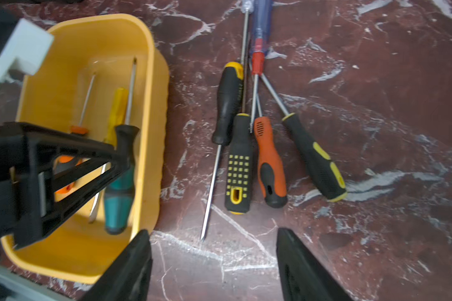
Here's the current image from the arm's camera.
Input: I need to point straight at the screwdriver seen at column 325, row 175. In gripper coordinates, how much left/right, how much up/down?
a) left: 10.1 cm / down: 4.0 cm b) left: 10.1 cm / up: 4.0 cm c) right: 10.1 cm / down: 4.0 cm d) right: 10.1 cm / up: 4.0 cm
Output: c)
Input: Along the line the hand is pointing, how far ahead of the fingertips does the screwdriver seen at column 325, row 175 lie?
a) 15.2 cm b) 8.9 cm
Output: b)
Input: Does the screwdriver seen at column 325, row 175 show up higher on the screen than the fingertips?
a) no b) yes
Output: b)
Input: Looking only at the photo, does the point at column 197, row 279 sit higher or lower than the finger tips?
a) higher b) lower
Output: b)
